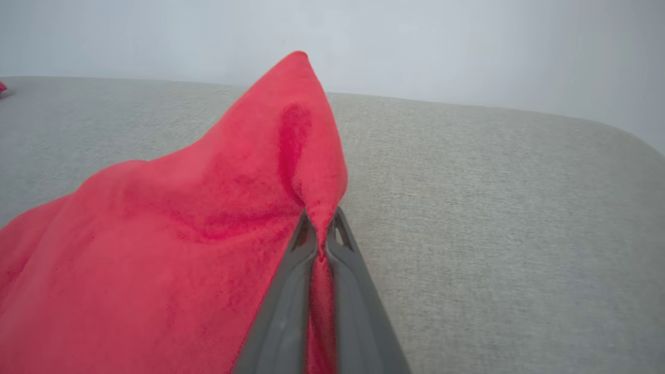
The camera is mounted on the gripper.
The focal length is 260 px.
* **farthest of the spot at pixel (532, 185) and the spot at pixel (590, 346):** spot at pixel (532, 185)
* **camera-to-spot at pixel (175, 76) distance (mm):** 502
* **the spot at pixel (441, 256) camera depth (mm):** 160
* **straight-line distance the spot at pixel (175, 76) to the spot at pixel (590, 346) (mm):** 676
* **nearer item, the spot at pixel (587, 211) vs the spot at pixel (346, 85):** spot at pixel (587, 211)
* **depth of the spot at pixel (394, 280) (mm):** 150
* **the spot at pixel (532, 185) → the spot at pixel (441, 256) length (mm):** 111
